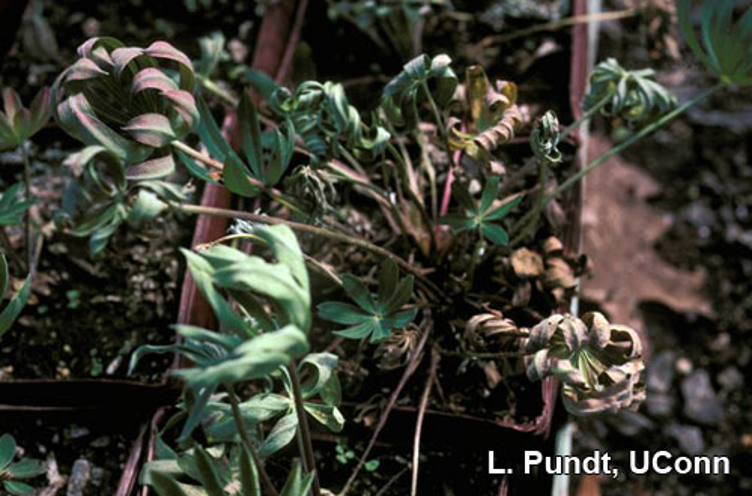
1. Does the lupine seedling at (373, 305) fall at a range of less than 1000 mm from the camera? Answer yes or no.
yes
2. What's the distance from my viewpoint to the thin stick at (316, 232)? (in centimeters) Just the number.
60.6
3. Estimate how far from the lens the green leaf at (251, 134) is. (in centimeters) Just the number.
60.0
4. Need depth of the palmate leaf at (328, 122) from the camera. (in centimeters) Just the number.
64.7
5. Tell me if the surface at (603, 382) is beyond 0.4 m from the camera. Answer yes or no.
yes
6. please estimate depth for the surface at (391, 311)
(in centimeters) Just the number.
60.0
